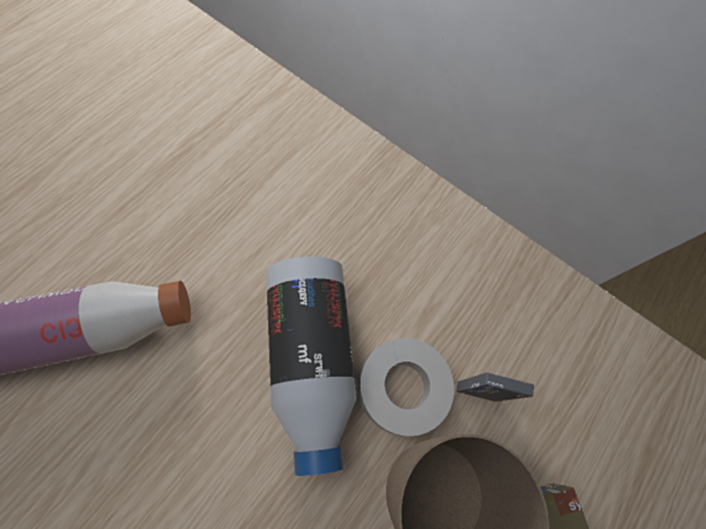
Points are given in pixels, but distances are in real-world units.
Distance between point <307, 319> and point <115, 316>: 12 centimeters
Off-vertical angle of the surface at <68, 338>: 49 degrees
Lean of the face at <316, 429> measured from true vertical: 61 degrees
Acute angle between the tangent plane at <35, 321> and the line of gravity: 87 degrees
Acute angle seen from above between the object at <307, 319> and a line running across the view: 84 degrees
